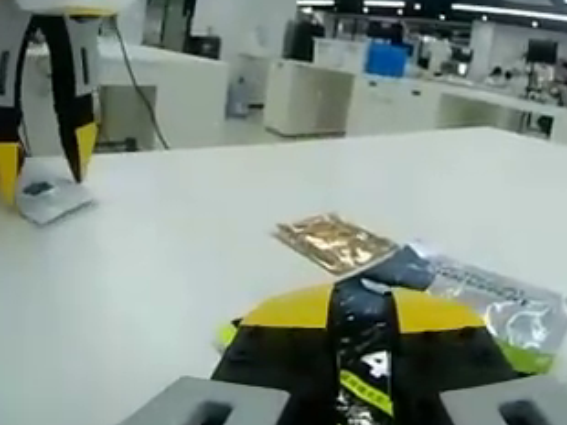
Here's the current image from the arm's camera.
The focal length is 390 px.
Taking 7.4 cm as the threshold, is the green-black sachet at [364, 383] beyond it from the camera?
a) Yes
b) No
a)
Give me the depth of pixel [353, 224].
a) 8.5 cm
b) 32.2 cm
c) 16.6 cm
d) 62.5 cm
b)
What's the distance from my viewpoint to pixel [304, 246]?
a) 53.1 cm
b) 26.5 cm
b)
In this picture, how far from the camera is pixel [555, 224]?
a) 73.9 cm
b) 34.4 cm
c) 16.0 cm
b)
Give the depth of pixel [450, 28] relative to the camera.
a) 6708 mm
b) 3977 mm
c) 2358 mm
b)
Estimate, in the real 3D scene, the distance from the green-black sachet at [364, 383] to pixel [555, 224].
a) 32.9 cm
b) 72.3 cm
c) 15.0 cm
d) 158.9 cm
a)
